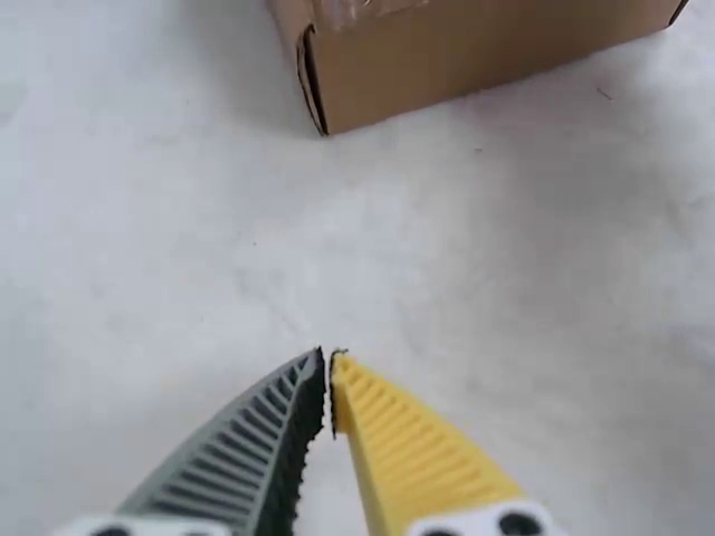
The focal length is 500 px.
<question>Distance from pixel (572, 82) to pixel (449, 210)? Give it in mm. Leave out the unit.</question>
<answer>80</answer>
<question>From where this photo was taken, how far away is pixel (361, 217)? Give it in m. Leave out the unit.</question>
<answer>0.191</answer>
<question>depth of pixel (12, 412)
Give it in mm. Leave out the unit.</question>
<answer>170</answer>
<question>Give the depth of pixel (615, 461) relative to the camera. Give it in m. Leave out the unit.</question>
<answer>0.155</answer>
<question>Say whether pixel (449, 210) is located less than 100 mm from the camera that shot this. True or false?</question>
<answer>False.</answer>
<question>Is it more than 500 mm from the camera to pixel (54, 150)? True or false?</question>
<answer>False.</answer>
